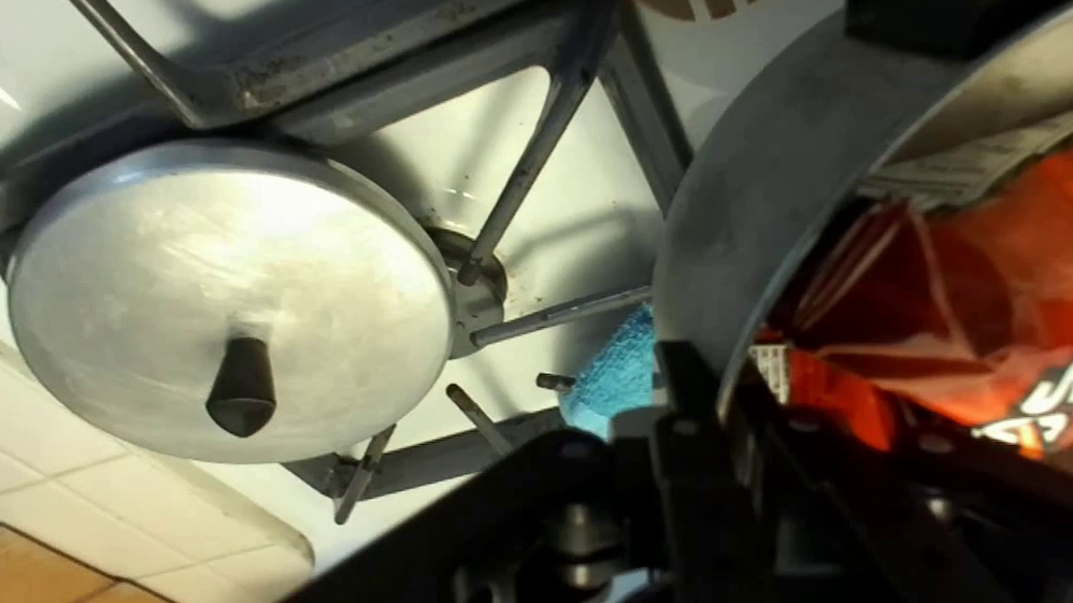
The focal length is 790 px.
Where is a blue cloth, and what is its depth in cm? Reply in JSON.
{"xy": [621, 371], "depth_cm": 30.8}
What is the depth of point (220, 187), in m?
0.241
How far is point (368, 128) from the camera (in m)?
0.267
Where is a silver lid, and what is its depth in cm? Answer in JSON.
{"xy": [190, 302], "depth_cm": 26.7}
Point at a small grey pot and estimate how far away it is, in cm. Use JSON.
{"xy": [772, 184], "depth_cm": 14.0}
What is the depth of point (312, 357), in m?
0.290
